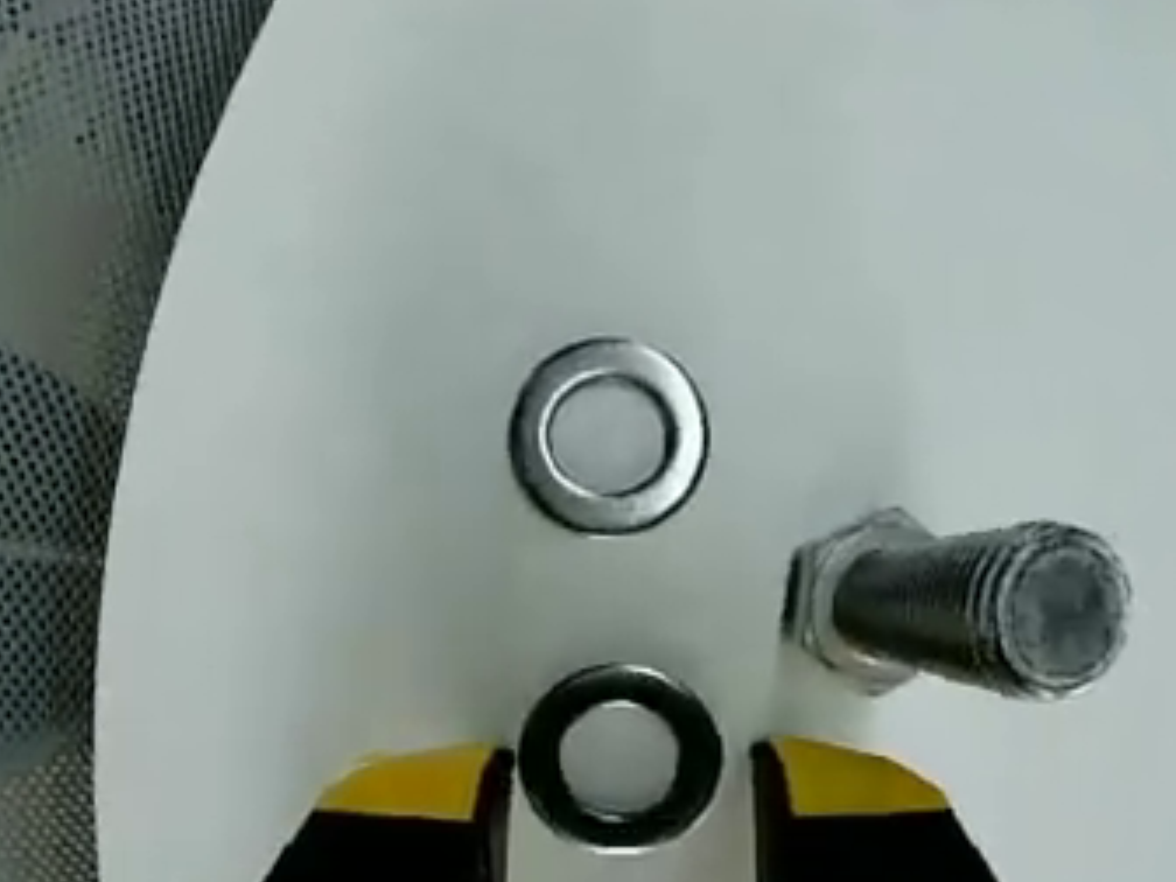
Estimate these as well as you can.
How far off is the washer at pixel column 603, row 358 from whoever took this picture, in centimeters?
About 14.0cm
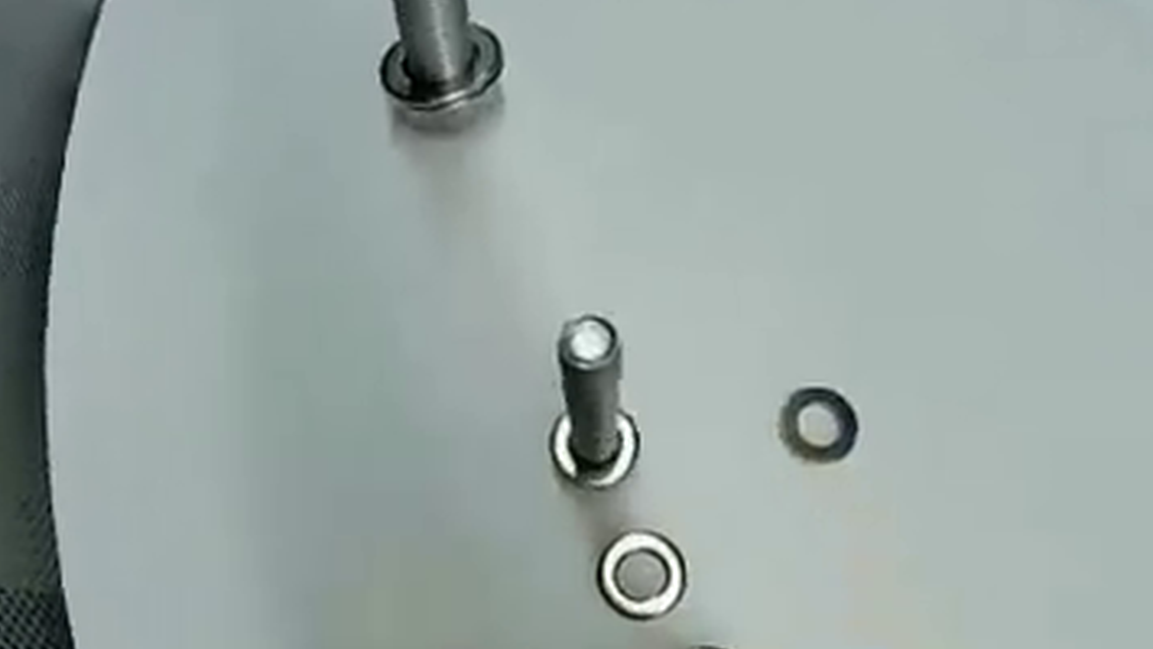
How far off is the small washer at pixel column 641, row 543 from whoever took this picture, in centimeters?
About 14.8cm
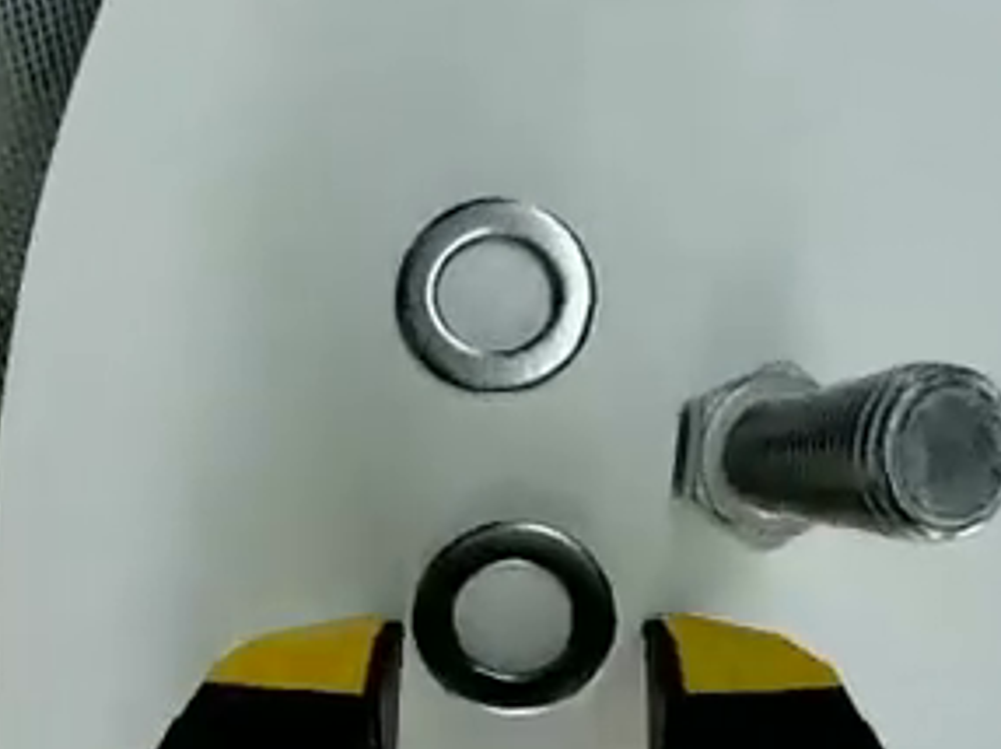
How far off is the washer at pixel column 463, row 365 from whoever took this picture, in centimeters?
About 13.5cm
